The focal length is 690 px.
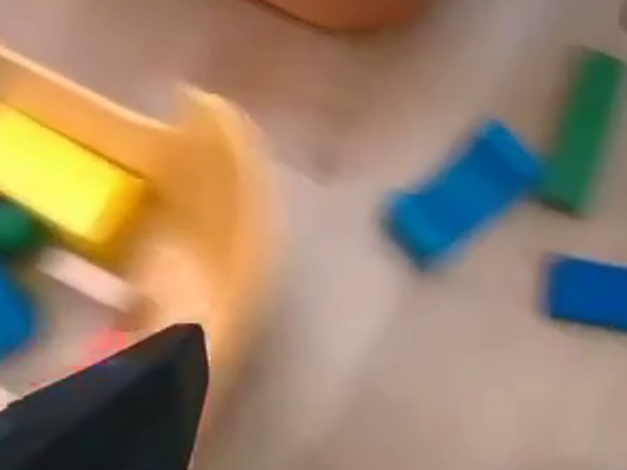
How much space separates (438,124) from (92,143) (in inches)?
5.63

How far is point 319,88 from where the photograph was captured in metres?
0.306

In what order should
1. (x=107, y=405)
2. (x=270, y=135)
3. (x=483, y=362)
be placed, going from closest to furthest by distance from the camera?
(x=107, y=405), (x=483, y=362), (x=270, y=135)

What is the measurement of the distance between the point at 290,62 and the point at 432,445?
174mm

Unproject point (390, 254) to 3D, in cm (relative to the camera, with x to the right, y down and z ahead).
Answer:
(3.3, 0.8, 28.7)

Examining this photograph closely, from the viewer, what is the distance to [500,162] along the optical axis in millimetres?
270

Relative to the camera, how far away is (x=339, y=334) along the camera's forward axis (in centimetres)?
27.8

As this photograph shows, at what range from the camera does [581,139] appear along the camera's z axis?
28.7 cm

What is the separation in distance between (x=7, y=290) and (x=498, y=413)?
187 millimetres

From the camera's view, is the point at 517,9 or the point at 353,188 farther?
the point at 517,9

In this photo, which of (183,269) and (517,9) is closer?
(183,269)

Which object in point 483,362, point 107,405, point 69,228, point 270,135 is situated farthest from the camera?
point 270,135

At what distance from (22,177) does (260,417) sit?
12.3 centimetres

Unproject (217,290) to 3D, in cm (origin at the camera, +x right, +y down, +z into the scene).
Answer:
(-3.7, 2.2, 27.6)

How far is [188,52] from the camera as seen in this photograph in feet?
1.015

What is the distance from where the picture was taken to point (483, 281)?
0.932 ft

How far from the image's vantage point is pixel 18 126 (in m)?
0.260

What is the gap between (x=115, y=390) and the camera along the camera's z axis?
8.3 centimetres

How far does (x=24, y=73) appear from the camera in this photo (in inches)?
9.06

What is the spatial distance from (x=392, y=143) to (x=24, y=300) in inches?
6.17

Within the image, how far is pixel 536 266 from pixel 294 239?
103 millimetres

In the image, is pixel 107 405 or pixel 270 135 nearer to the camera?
pixel 107 405

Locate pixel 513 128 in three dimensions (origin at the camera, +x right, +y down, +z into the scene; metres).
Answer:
(0.090, -0.048, 0.302)
